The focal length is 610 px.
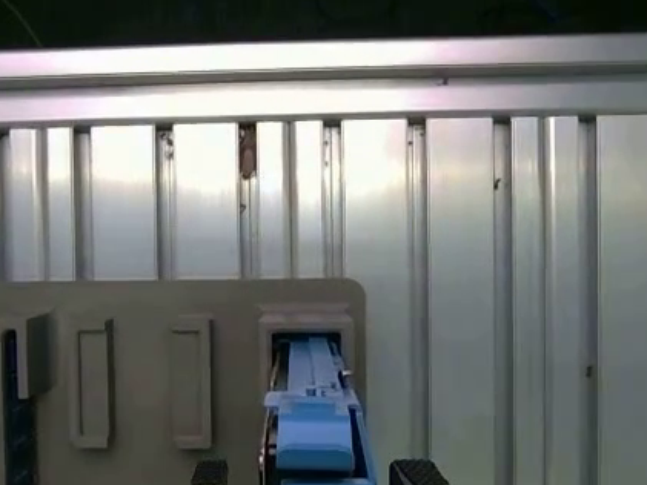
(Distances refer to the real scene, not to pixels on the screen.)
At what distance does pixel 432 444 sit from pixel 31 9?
43.99 inches

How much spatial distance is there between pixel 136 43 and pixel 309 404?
108.8cm

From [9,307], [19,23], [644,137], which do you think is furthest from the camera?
[19,23]

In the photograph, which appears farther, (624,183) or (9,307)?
(624,183)

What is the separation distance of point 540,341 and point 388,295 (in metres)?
0.074

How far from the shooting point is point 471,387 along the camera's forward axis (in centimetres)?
29.0

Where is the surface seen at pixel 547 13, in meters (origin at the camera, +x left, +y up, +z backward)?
(-0.394, 0.405, -1.111)

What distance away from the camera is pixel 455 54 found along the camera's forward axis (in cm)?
28.7

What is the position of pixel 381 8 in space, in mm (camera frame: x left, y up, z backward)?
(-102, 417, -1100)

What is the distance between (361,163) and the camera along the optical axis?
28.8 cm

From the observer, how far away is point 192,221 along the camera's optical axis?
0.931 feet

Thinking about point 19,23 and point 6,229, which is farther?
point 19,23

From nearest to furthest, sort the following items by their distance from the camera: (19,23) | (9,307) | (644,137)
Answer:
(9,307), (644,137), (19,23)

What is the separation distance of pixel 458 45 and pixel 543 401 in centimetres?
17.0

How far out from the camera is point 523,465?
291mm

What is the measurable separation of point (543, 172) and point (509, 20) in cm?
91.9

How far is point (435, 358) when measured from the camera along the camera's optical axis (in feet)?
0.949

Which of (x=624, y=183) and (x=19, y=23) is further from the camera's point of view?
(x=19, y=23)

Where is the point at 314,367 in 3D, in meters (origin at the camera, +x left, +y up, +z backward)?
(0.003, -0.039, -0.190)

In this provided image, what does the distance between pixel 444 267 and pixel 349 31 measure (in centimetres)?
89.9

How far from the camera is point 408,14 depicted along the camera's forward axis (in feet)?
3.616

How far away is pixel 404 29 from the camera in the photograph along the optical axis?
110.5 centimetres

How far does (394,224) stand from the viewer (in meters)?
0.289
